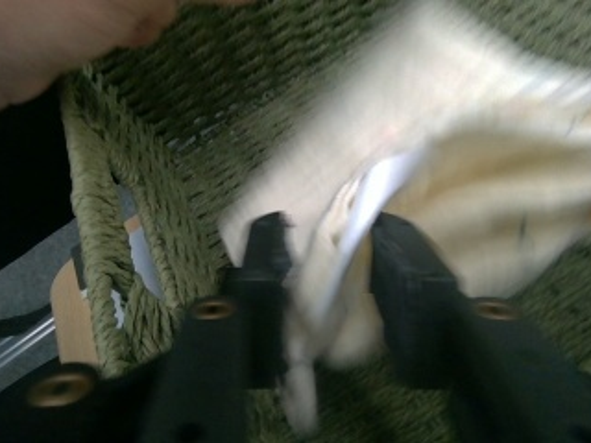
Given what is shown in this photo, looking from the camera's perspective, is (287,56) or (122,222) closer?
(122,222)

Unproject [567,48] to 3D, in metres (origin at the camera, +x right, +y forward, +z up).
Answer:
(0.163, 0.239, 0.103)

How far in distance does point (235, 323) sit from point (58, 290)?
0.295m

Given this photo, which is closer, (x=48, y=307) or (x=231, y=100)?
(x=231, y=100)

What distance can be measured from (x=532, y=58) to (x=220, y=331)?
26.5 centimetres

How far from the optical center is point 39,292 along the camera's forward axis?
1.230 meters

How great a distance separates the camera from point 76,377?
0.192 ft

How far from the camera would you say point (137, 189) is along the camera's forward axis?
19.0 cm

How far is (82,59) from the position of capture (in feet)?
0.476

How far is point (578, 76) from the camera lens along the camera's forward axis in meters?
0.226

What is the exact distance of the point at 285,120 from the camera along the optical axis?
0.920 ft

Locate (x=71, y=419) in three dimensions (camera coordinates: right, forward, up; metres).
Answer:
(-0.029, 0.052, -0.026)

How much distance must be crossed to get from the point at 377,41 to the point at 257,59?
92mm

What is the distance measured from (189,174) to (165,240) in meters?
0.108

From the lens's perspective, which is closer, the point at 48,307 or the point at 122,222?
the point at 122,222

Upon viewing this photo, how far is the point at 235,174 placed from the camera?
268mm

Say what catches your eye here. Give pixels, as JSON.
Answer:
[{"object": "cloth", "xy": [457, 139]}]

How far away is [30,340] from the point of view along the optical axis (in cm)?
112.4
